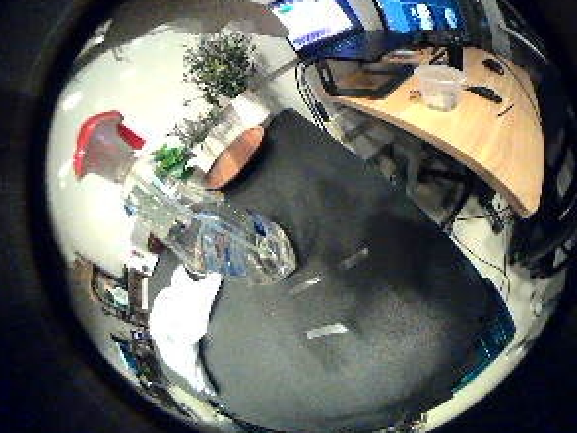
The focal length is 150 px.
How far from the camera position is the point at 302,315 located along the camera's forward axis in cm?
17.7

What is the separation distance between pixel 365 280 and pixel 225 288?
246 mm

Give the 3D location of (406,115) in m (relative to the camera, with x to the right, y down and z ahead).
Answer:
(0.245, -0.205, 0.196)

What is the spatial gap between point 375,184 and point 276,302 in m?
0.223

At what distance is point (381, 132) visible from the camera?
75.5 cm

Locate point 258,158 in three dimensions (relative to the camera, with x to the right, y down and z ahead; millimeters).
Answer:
(-92, -168, 414)

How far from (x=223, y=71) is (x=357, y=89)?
0.413 meters

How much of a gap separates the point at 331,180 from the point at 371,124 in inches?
30.41

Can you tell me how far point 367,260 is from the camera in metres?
0.160

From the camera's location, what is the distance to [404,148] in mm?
350

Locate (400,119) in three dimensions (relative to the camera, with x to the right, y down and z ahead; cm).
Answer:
(22.9, -19.4, 20.3)

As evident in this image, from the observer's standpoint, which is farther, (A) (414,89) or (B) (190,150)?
(B) (190,150)

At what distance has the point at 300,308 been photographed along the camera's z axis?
0.183 meters

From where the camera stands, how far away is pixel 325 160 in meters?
0.261

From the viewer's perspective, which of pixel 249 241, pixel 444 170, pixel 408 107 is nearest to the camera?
pixel 249 241

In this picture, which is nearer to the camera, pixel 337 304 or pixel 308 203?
pixel 337 304

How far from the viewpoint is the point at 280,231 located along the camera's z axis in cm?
21.7

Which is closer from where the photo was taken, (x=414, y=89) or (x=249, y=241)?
(x=249, y=241)

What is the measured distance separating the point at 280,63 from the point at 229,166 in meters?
0.457

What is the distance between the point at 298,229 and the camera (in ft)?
0.768

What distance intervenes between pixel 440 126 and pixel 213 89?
0.640 meters

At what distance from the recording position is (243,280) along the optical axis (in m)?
0.154

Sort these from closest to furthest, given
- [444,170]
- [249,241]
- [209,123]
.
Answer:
1. [249,241]
2. [209,123]
3. [444,170]
